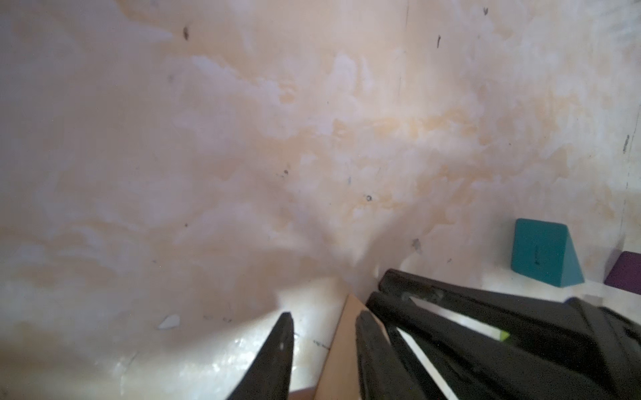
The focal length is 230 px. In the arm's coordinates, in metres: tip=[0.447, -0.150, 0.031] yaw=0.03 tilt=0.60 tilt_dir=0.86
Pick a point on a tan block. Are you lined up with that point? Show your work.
Tan block: pixel (341, 353)
Spot straight below the gripper: (309, 305)
Offset right in the picture ≈ 0.012 m
Offset up in the picture ≈ -0.020 m
Picture right, in the arm's axes = (cos(yaw), sin(yaw)) = (cos(0.03), sin(0.03)) = (1.000, 0.030)
Picture up, in the arm's axes = (-sin(yaw), cos(yaw)) = (-0.030, 1.000)
Move = offset right · picture right + offset up · picture up = 0.012 · (1.000, 0.030) + (-0.020) · (-0.030, 1.000) = (0.013, -0.020) m
Goal = tip + move = (0.447, -0.150) + (0.013, -0.020) = (0.460, -0.170) m
Distance to move = √(0.013² + (-0.020)²) = 0.024 m
Lined up (within 0.02 m)? 0.024 ≥ 0.02, so no
